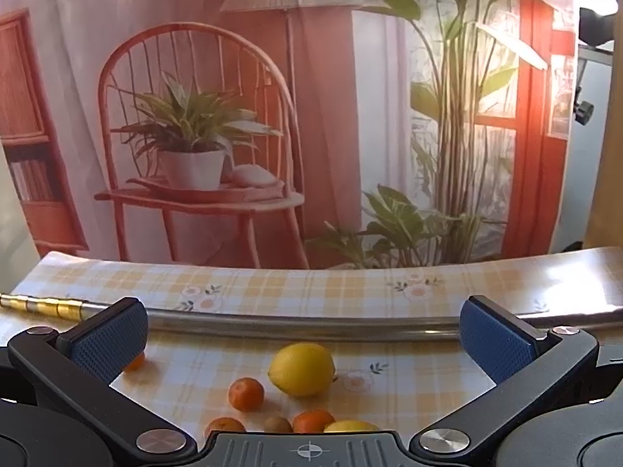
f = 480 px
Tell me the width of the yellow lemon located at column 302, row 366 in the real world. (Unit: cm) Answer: 6.2 centimetres
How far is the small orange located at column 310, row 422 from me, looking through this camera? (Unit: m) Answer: 0.381 metres
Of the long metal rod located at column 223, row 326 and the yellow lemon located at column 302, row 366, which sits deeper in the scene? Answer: the long metal rod
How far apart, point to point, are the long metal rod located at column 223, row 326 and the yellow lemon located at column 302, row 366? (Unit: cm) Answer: 13.0 centimetres
